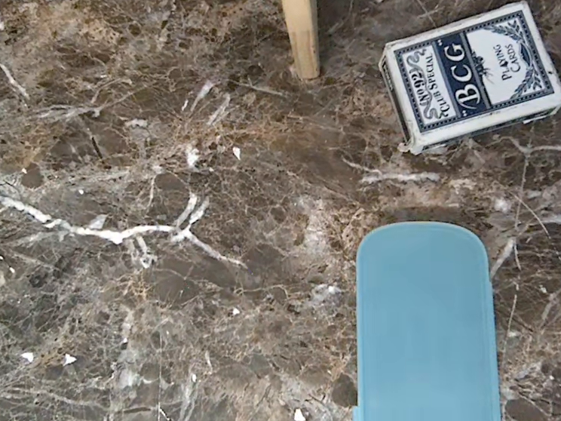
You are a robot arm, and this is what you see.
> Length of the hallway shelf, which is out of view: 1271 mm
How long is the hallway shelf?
The hallway shelf is 1271 mm long.
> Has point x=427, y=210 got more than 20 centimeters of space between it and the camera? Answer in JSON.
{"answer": true}
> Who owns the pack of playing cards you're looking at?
I can't tell from the photo.
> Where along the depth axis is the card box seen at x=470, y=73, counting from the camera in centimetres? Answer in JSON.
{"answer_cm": 30.5}
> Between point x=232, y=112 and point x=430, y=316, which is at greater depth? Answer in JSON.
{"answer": "point x=232, y=112"}
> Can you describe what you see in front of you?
I see a brown marble-patterned surface with white veins and a few small white flecks on it. A worn box of playing cards lies at the upper right, and the end of a light wooden piece comes in from the top edge. A smooth blue object with a rounded end extends up from the bottom edge.
